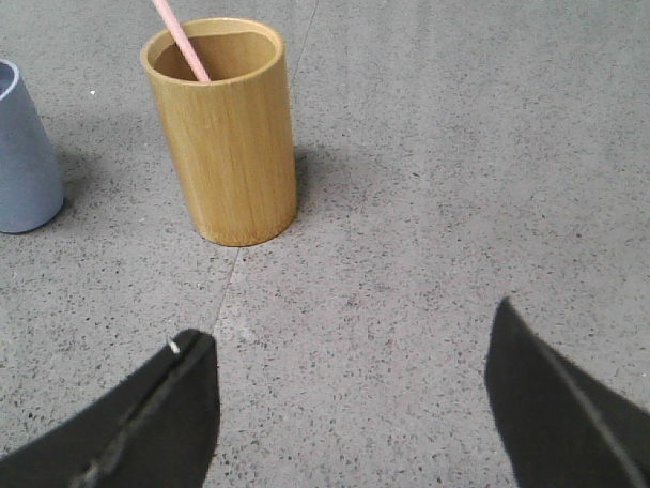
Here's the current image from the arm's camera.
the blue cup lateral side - left
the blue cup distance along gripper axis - 25 cm
